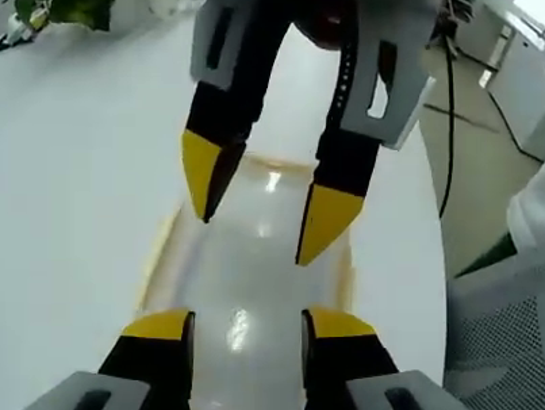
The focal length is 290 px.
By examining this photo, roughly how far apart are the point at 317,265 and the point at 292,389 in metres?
0.105

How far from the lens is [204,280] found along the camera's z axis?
221 mm

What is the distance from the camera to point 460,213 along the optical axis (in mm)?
1258

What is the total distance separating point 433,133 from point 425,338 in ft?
5.532

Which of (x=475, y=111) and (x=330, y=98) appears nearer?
(x=330, y=98)

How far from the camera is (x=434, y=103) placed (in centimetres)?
171.5

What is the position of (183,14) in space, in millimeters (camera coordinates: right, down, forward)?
(-188, -401, 488)

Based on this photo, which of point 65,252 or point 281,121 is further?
point 281,121

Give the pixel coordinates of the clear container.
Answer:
[242,337]

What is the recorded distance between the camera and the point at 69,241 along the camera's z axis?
0.219 metres

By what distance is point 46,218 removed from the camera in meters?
0.226

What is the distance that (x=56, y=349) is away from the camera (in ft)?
0.541

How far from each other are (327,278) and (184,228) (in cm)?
13.0

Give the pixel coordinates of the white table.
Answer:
(11, 200)

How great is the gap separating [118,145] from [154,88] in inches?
4.32

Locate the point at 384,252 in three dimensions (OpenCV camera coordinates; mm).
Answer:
(104, 45, 250)

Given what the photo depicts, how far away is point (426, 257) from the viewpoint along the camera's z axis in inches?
9.85

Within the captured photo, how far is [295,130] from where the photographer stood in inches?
12.61

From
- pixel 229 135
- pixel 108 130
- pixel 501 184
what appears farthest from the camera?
pixel 501 184
